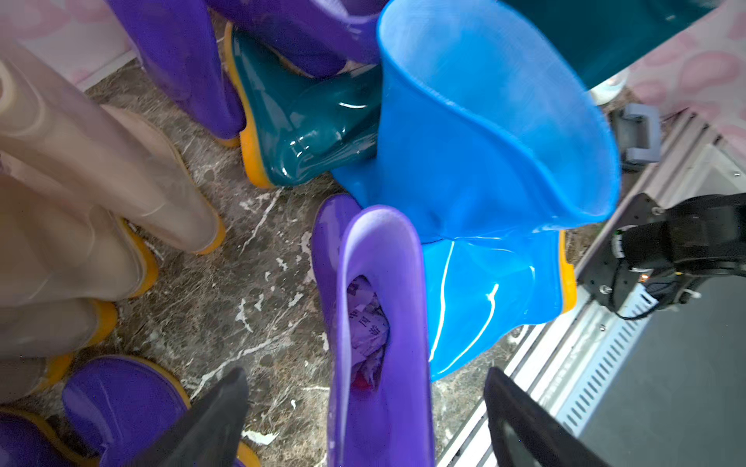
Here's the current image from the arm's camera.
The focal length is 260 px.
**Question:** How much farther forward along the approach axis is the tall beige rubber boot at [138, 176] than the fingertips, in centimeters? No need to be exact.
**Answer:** 13

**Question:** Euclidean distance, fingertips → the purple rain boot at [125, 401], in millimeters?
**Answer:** 336

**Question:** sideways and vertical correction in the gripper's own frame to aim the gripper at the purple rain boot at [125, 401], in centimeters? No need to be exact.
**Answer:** 26 to the left, then 19 down

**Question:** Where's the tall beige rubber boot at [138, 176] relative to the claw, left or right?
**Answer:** left

